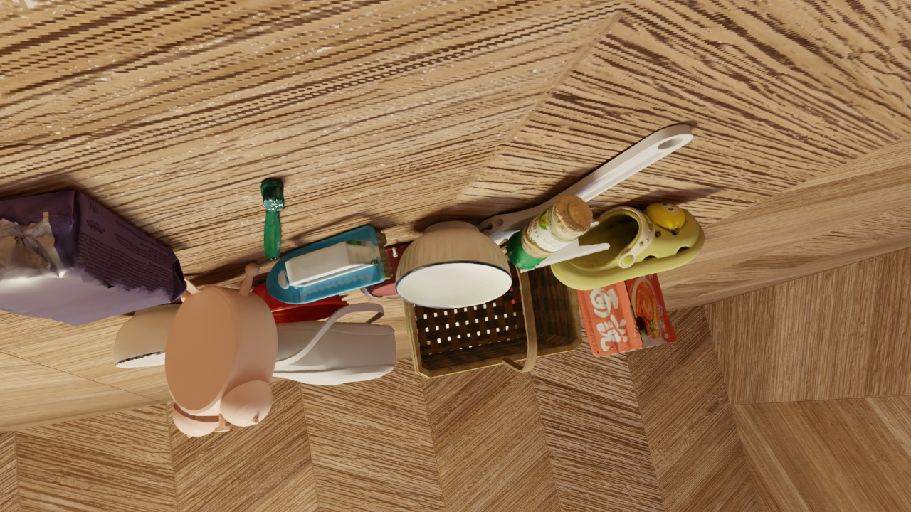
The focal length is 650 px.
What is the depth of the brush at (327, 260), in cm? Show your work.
Edges: (266, 285), (384, 251)
Actual span across the view ≈ 12.0 cm
Span in the image = √((384 - 266)² + (285 - 251)²) = 123 px
Distance = focal length × actual span / span in the image = 650 × 12.0 / 123 = 63.4 cm
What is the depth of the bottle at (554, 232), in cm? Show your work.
Edges: (511, 262), (587, 204)
Actual span across the view ≈ 9.3 cm
Span in the image = √((587 - 511)² + (262 - 204)²) = 96 px
Distance = focal length × actual span / span in the image = 650 × 9.3 / 96 = 63.0 cm
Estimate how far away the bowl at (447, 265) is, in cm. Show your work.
Edges: (395, 278), (512, 278)
Actual span across the view ≈ 12.0 cm
Span in the image = 512 - 395 = 117 px
Distance = focal length × actual span / span in the image = 650 × 12.0 / 117 = 66.7 cm
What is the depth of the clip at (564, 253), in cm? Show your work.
Edges: (520, 269), (609, 245)
Actual span across the view ≈ 10.0 cm
Span in the image = √((609 - 520)² + (269 - 245)²) = 92 px
Distance = focal length × actual span / span in the image = 650 × 10.0 / 92 = 70.7 cm
